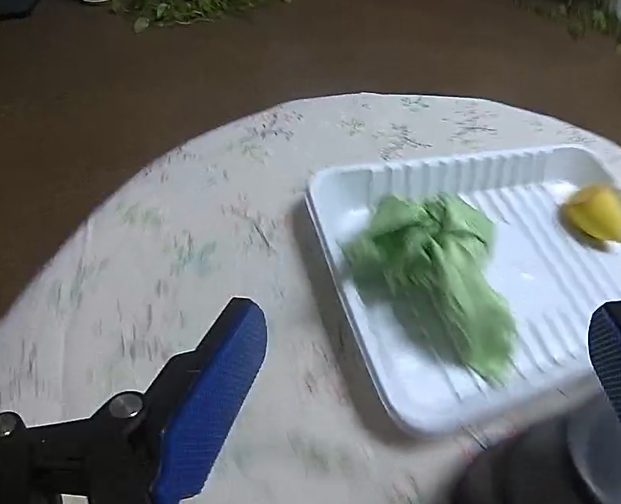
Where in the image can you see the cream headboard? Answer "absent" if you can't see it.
absent
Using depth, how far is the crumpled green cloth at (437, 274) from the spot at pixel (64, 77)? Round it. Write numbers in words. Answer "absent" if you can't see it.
one hundred thirty-three centimetres
